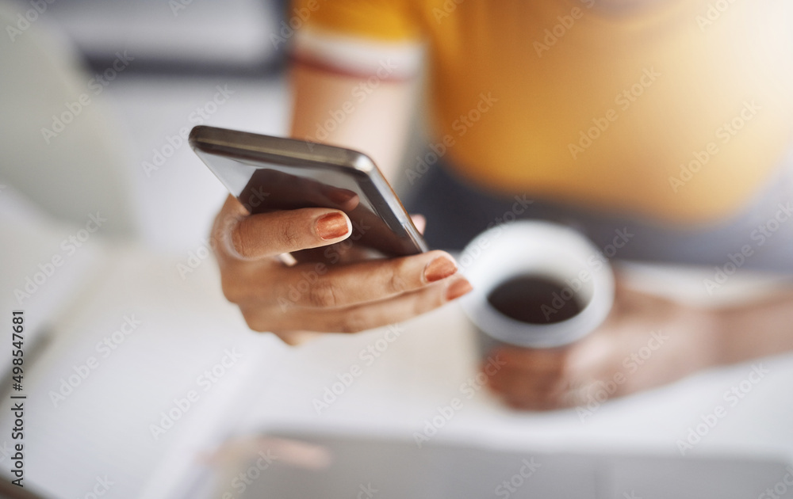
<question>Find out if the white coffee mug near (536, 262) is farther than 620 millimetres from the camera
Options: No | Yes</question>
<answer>No</answer>
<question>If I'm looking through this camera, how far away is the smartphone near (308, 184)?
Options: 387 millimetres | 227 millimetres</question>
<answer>227 millimetres</answer>
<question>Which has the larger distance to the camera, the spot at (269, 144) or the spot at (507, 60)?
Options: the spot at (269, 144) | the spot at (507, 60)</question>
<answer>the spot at (507, 60)</answer>
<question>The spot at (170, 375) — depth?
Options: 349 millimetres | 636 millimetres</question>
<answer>349 millimetres</answer>
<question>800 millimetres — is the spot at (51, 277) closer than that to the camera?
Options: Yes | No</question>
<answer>Yes</answer>
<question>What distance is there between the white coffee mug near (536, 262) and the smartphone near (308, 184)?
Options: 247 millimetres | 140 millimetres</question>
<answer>140 millimetres</answer>
